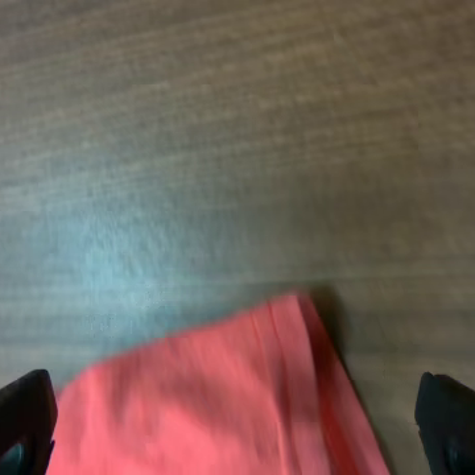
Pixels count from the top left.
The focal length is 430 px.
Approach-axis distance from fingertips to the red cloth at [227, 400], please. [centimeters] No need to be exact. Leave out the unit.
4
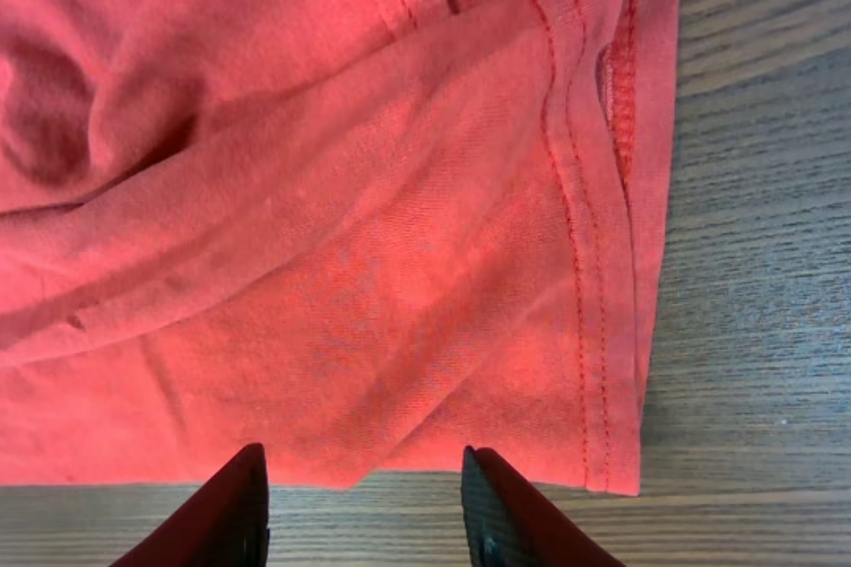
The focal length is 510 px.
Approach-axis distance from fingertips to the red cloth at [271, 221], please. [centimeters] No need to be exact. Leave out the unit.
7
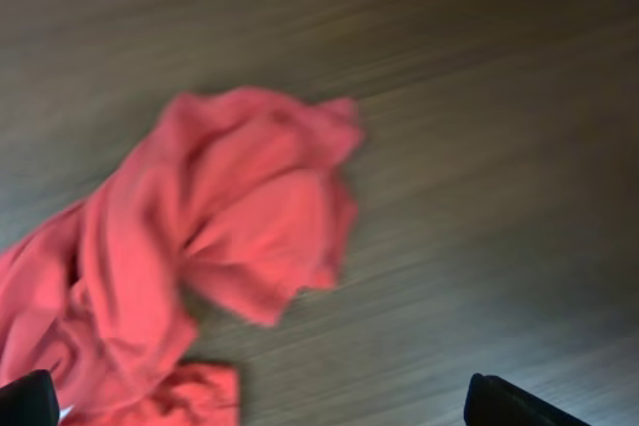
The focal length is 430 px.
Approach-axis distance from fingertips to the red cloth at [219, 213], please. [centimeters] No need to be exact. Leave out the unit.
21
